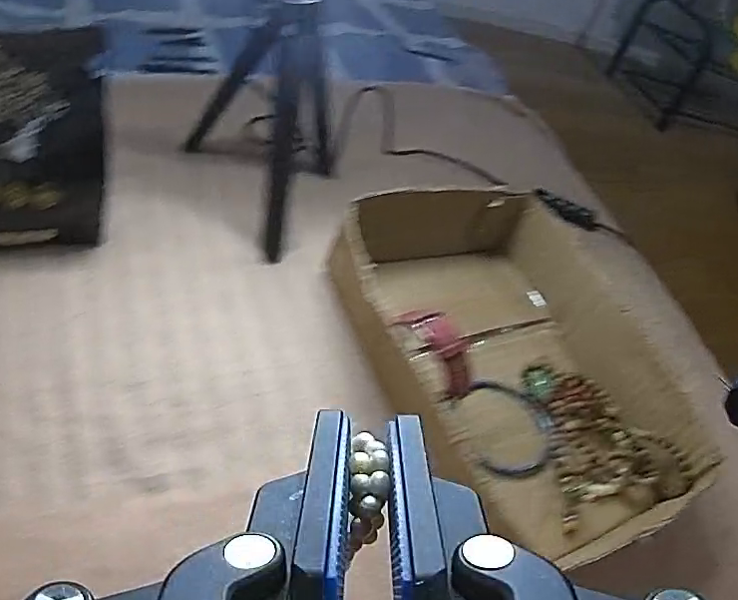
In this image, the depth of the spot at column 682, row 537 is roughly 36.0cm.
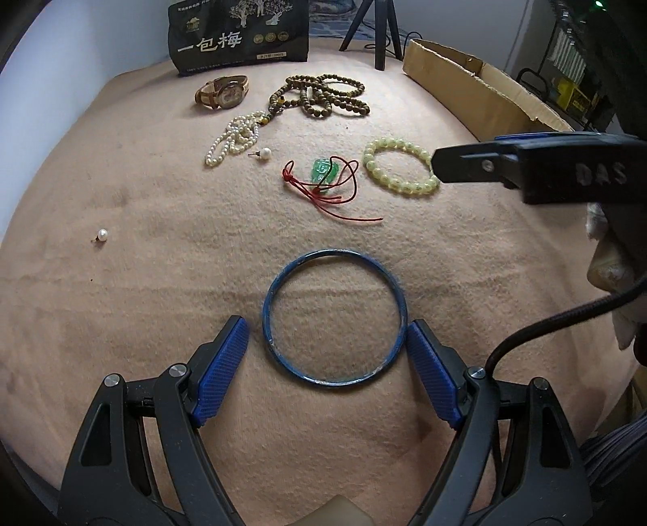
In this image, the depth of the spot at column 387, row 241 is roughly 13.6cm.
